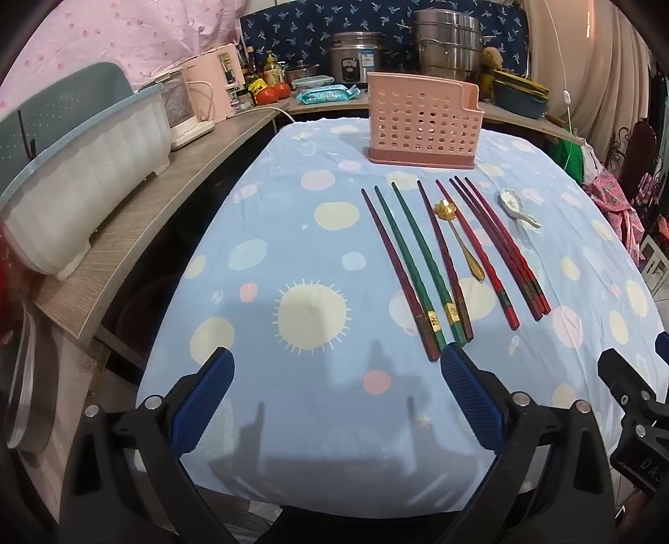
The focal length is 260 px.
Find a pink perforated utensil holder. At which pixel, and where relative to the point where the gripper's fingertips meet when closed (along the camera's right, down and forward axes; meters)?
[425, 121], offset (0.134, -0.256, 0.188)

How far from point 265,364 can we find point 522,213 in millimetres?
346

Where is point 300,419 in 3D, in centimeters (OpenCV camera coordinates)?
(-2.5, 10.4, 15.8)

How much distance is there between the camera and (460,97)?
278 mm

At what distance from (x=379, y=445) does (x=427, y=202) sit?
0.890 feet

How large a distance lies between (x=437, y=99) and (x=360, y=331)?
1.092 feet

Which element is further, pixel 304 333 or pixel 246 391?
pixel 304 333

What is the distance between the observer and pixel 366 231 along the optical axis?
276 mm

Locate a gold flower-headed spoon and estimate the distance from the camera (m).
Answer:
(460, 241), 0.256 m

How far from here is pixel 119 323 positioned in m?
0.404

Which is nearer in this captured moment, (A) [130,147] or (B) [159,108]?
(A) [130,147]

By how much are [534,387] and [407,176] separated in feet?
1.024

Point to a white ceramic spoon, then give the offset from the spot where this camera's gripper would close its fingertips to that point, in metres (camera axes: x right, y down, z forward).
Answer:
(517, 207), offset (0.255, -0.124, 0.157)

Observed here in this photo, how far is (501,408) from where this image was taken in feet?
0.198

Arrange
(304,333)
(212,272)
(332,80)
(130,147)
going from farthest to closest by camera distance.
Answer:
(332,80)
(130,147)
(212,272)
(304,333)

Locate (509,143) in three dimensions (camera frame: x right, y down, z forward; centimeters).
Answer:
(42.5, -31.2, 46.1)

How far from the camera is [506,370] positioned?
16.0 centimetres

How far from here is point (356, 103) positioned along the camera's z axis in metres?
0.648

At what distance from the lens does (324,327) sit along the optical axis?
0.673 ft

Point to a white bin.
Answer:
(84, 176)

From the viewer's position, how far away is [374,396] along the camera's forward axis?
0.542ft

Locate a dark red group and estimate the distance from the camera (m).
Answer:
(502, 247), 0.240 m

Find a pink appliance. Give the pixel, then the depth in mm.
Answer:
[204,92], 535 mm
